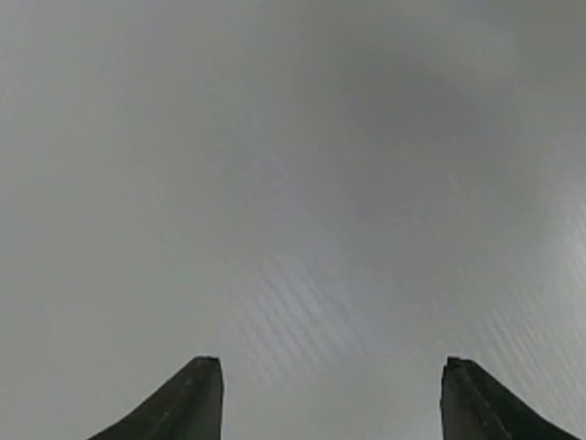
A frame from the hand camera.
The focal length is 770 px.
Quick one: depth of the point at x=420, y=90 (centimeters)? 26.1 cm
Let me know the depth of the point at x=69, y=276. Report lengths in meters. 0.321 m
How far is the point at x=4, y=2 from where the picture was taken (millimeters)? 301 mm
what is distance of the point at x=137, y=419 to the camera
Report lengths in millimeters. 109 mm
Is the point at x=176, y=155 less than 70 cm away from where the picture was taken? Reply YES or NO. YES
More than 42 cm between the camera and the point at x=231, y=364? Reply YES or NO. NO
